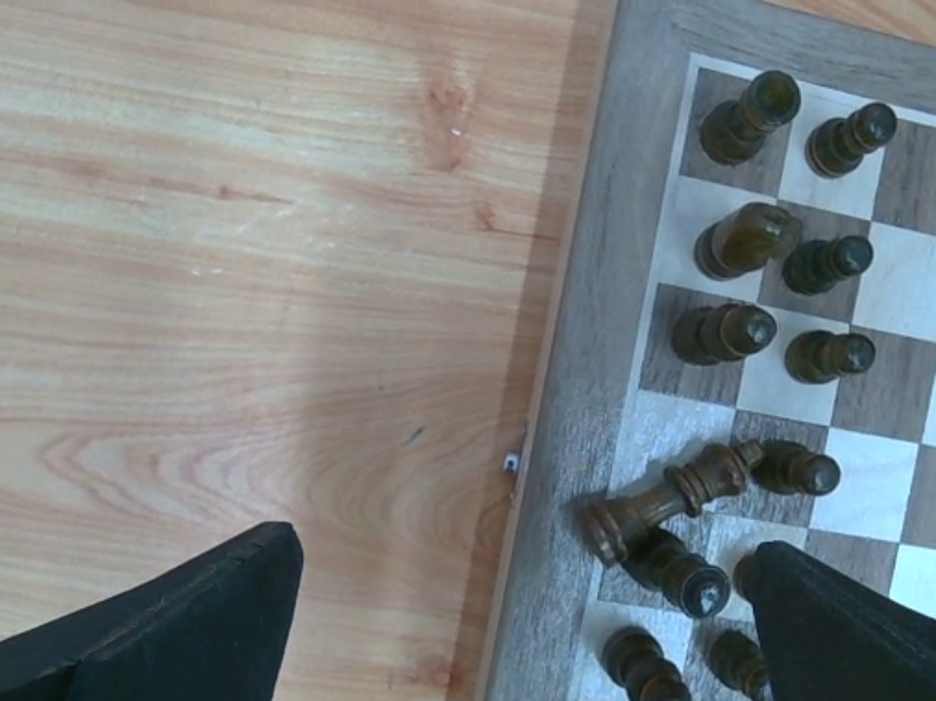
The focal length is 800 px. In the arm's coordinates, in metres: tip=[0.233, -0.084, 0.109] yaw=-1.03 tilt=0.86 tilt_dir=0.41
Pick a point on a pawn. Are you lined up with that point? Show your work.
Pawn: at (849, 137)
Going straight down, the gripper lands at: (476, 504)
Gap right in the picture ~ 0.094 m
Gap up in the picture ~ 0.101 m
Picture right, in the arm's axes = (cos(yaw), sin(yaw)) = (cos(-1.03), sin(-1.03)) = (0.515, -0.857)
Picture up, in the arm's axes = (-sin(yaw), cos(yaw)) = (0.857, 0.515)
Move = gap right * picture right + gap up * picture up = 0.094 * (0.515, -0.857) + 0.101 * (0.857, 0.515) = (0.135, -0.029) m
New position = tip + move = (0.233, -0.084) + (0.135, -0.029) = (0.368, -0.113) m
Distance to move = sqrt(0.135**2 + (-0.029)**2) = 0.138 m
Lined up (within 0.02 m)? 0.138 >= 0.02, so no
